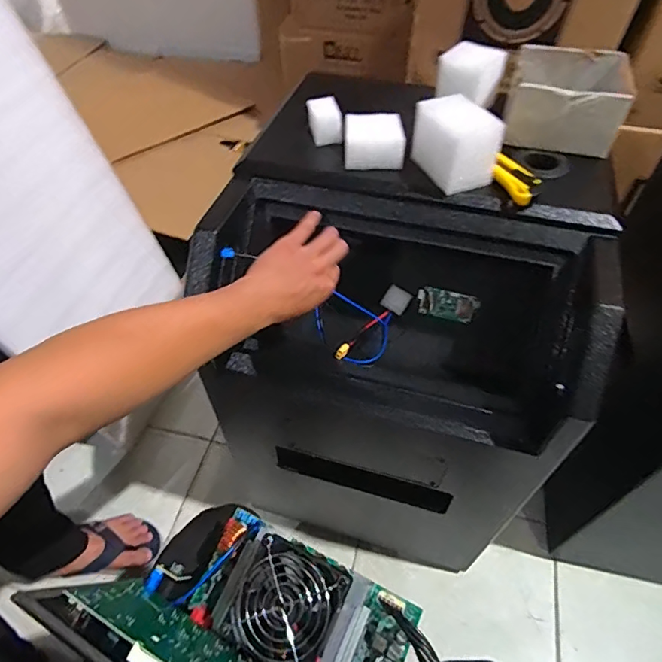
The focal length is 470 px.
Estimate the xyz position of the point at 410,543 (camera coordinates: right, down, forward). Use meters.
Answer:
(0.160, 0.428, 0.957)

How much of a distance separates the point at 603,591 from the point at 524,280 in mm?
721

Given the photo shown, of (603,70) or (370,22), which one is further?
(370,22)

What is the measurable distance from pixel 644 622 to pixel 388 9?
153.6 cm

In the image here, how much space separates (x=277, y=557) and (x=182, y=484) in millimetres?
806

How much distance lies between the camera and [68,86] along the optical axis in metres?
1.70

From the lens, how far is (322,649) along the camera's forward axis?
14.73 inches

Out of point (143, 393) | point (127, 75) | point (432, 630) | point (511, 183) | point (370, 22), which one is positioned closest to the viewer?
point (143, 393)

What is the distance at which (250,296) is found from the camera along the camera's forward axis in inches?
19.66

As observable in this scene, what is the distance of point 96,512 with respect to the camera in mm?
1063

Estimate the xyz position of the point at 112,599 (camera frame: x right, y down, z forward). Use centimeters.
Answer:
(-16.3, 20.1, 35.4)

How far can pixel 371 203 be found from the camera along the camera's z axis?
574 millimetres

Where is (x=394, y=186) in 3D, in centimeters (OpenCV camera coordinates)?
(7.6, -17.1, 56.4)

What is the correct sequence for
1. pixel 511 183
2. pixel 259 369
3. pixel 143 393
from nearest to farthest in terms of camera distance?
pixel 143 393 → pixel 511 183 → pixel 259 369

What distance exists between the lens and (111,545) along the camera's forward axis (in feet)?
3.18

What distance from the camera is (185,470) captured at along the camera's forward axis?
1131 millimetres

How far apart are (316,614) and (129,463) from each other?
3.015 feet

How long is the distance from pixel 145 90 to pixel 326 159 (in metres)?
1.45

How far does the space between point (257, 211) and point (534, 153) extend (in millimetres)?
355

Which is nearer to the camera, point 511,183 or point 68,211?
point 511,183

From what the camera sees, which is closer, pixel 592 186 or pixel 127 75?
pixel 592 186

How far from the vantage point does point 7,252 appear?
0.81m

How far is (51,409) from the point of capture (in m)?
0.32
